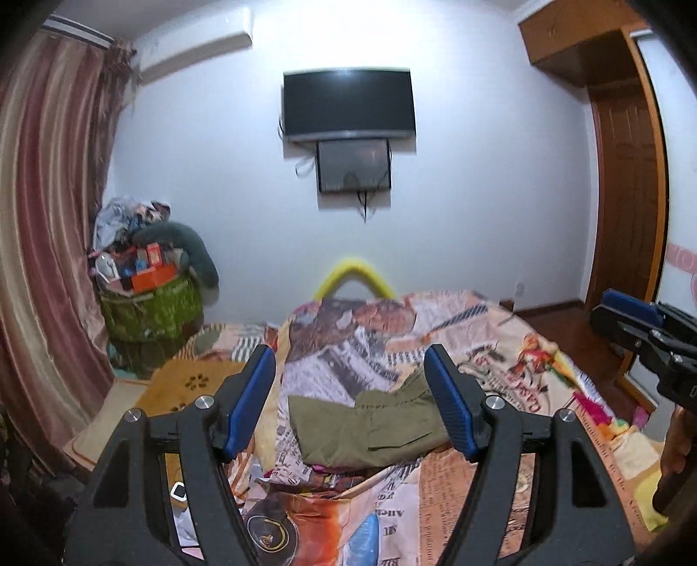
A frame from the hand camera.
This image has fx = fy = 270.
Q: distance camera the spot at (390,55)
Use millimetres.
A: 1199 millimetres
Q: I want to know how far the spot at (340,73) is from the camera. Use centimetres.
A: 118.1 centimetres
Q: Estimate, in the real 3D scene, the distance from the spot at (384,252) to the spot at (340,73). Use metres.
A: 1.117 metres
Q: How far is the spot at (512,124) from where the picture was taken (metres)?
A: 1.364 metres
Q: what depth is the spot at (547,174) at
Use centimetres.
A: 148.8 centimetres
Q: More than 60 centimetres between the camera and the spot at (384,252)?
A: yes
